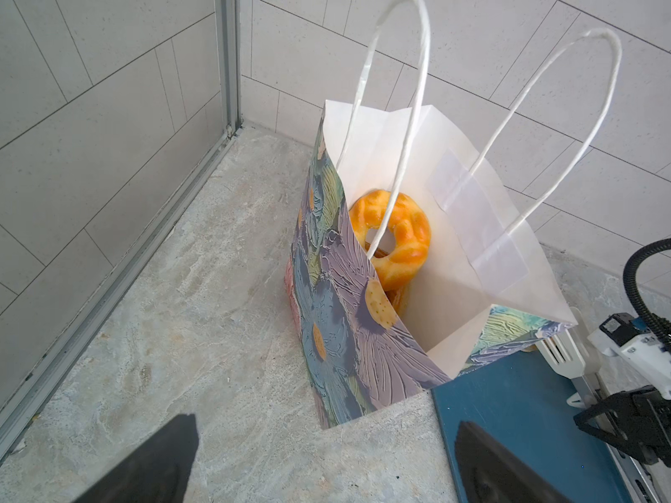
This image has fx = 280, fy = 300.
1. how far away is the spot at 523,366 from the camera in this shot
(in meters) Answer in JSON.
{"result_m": 0.455}
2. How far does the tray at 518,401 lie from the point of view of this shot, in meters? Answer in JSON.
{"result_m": 0.420}
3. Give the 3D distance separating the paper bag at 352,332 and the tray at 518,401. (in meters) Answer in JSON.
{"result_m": 0.386}
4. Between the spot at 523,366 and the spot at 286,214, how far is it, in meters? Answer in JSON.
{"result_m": 0.459}
